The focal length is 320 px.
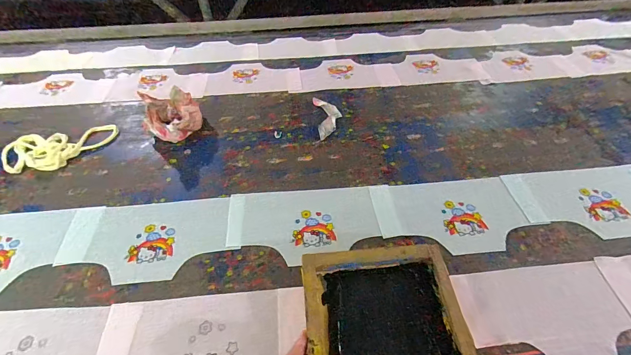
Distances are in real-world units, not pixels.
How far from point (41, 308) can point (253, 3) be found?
4.879ft

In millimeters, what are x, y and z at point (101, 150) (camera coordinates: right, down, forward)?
(-500, -63, 748)

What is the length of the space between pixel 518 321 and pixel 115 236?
0.692 meters

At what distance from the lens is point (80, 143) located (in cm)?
74.7

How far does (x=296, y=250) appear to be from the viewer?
0.575 metres

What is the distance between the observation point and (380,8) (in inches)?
72.39

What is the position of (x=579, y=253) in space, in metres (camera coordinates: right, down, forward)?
(0.464, 0.134, 0.565)

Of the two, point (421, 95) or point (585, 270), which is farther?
point (421, 95)

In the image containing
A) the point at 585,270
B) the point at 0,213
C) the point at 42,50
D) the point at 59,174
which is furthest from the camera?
the point at 42,50

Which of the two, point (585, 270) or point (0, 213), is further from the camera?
point (0, 213)

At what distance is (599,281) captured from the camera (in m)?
0.520

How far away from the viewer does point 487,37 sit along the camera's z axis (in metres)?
1.058

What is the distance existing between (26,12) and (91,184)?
1.464 meters

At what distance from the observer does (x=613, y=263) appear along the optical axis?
0.549 meters

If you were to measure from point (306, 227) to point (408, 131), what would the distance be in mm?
362

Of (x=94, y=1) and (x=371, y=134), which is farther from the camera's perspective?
(x=94, y=1)

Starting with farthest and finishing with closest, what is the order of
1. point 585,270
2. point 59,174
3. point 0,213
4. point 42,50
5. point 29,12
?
point 29,12
point 42,50
point 59,174
point 0,213
point 585,270

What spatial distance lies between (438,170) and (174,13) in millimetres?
1531

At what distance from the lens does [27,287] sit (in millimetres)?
528

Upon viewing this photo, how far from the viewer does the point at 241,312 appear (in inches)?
19.85

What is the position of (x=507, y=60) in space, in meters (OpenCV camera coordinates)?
(0.603, -0.367, 1.006)

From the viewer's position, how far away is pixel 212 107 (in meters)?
0.850

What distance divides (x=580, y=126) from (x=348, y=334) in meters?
0.760
